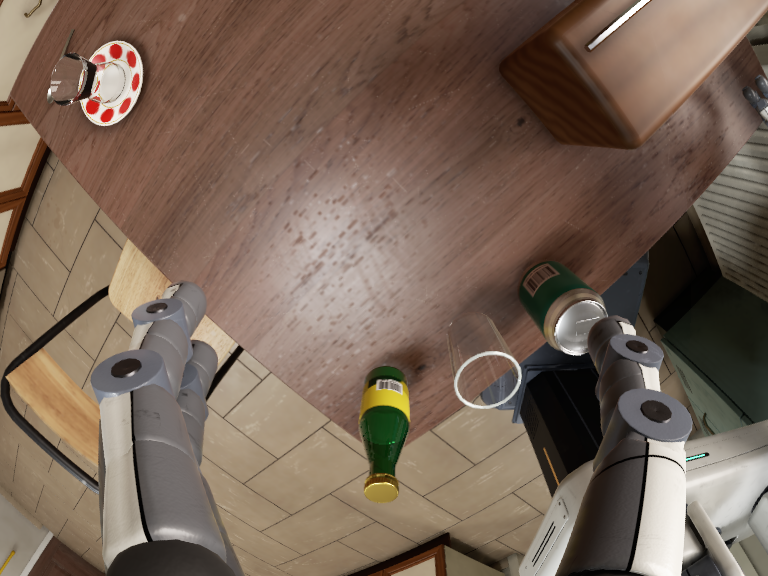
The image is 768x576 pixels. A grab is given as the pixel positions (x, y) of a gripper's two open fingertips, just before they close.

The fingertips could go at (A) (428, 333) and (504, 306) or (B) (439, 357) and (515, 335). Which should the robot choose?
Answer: B

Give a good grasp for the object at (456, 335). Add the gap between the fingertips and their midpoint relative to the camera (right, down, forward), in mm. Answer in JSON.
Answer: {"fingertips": [[442, 379], [522, 349]], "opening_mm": 87, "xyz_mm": [100, 78, 382]}

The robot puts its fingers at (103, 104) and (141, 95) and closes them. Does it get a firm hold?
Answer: No

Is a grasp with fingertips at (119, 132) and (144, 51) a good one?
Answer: No

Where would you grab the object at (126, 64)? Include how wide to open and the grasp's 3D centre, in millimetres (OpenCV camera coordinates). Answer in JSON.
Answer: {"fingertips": [[80, 118], [103, 41]], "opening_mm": 87, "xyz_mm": [-311, -221, 292]}

